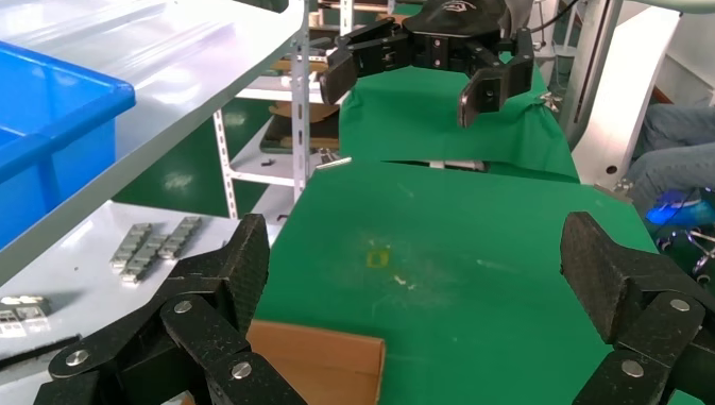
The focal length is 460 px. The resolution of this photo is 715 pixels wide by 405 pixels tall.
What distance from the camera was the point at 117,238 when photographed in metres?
0.91

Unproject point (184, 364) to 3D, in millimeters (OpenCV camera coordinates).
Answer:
(-38, 36, 105)

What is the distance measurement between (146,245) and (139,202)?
1400 mm

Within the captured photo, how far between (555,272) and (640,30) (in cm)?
139.0

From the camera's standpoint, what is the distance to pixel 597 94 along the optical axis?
177.3 cm

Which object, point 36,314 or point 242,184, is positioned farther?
point 242,184

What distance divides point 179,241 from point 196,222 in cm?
6.8

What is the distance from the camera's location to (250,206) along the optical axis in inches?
81.66

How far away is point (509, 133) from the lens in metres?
1.38

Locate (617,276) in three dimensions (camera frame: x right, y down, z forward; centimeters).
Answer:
(6.6, 1.9, 11.4)

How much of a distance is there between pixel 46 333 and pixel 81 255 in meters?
0.18

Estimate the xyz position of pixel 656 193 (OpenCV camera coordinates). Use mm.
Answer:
(1227, -35, 1827)

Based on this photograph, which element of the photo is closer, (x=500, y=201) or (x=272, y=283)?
(x=272, y=283)

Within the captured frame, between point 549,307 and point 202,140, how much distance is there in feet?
7.75

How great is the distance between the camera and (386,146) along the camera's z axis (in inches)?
55.78

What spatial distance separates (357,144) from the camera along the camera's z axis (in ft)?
4.65

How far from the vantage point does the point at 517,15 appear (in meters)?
0.38

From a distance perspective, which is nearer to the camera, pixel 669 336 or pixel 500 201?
pixel 669 336

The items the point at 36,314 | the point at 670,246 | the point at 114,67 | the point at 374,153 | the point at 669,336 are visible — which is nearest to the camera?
the point at 669,336

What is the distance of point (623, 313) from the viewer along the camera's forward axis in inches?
4.55

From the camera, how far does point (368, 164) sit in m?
0.94

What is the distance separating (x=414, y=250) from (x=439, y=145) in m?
0.75

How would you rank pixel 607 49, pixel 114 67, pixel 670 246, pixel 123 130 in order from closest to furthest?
pixel 123 130, pixel 114 67, pixel 607 49, pixel 670 246
